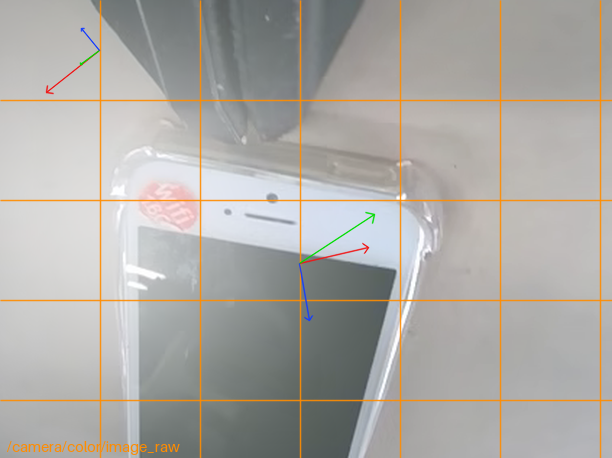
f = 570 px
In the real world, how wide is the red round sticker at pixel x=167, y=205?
1.2 cm
